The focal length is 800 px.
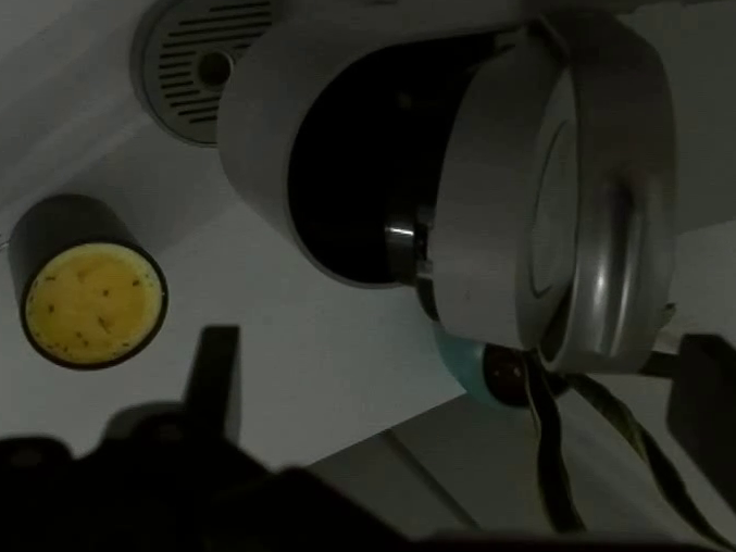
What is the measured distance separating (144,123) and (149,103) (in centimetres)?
2.7

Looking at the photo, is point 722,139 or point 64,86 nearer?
point 722,139

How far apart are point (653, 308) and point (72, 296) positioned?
0.352 meters

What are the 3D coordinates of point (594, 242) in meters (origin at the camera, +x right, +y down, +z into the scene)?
(0.069, -0.010, 0.248)

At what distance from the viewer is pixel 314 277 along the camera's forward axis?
67.5 centimetres

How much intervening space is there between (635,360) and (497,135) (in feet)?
0.280

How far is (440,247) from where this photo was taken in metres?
0.268

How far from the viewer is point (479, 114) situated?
0.264 metres

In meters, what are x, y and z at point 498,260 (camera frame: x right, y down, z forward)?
(0.042, -0.005, 0.264)

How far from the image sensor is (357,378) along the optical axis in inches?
29.22

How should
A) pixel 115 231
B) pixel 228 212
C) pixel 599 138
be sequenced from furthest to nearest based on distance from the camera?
pixel 228 212
pixel 115 231
pixel 599 138

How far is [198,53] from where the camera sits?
53.3 centimetres

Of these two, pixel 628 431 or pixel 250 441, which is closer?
pixel 628 431

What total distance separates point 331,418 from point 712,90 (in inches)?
18.64

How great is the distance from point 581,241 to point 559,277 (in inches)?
1.39

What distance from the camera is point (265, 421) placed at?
712 millimetres

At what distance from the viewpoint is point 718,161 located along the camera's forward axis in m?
0.395

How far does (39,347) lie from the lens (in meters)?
0.473

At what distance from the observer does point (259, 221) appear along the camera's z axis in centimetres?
62.9

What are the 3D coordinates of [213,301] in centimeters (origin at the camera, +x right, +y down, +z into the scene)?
(-12.5, 2.1, 63.7)

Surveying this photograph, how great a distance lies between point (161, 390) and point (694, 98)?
17.93 inches

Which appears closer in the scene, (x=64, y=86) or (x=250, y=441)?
(x=64, y=86)

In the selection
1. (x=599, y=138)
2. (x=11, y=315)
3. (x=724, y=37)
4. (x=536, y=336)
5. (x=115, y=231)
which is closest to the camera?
(x=599, y=138)
